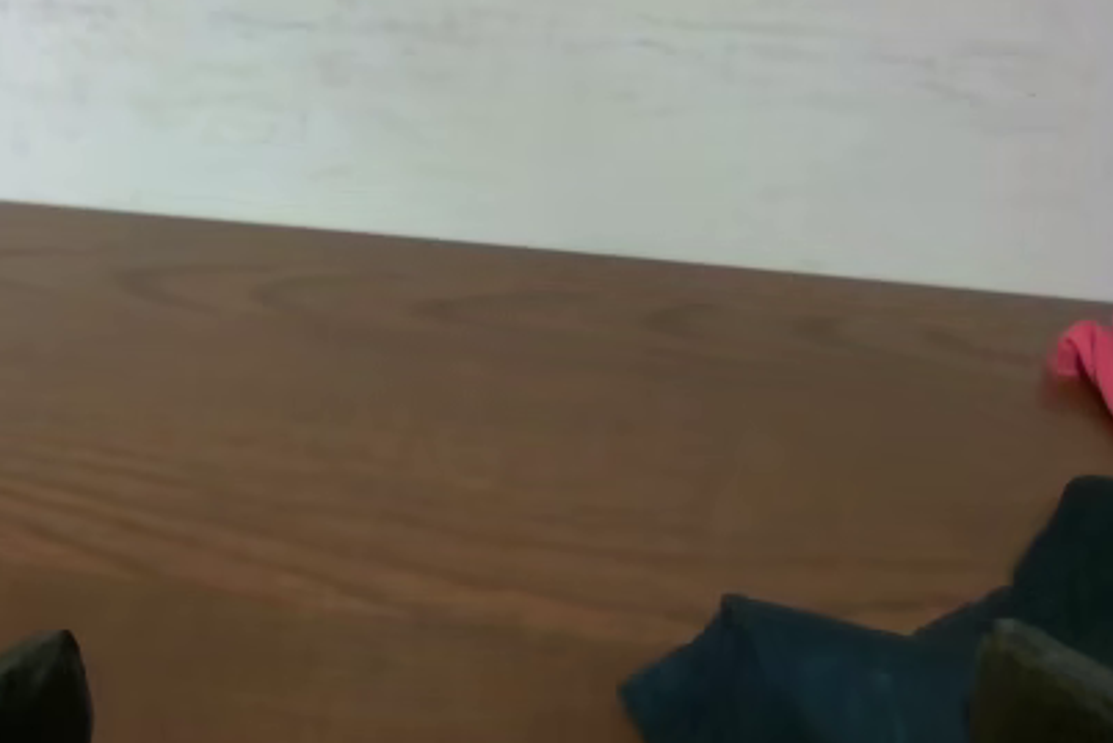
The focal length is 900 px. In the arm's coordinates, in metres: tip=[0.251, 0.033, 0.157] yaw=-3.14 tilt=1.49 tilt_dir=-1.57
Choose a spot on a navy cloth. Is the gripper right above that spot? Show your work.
Navy cloth: pixel (874, 722)
Going straight down, the gripper lands: below the picture
Error right in the picture ≈ 0.106 m
Error up in the picture ≈ 0.116 m
Picture right, in the arm's axes = (cos(yaw), sin(yaw)) = (cos(-3.14), sin(-3.14)) = (-1.000, -0.002)
Picture up, in the arm's axes = (-sin(yaw), cos(yaw)) = (0.002, -1.000)
Move = error right · picture right + error up · picture up = 0.106 · (-1.000, -0.002) + 0.116 · (0.002, -1.000) = (-0.106, -0.116) m
Goal = tip + move = (0.251, 0.033) + (-0.106, -0.116) = (0.145, -0.083) m
Length of the move = √((-0.106)² + (-0.116)²) = 0.157 m
Lined up (within 0.02 m)? 0.157 ≥ 0.02, so no
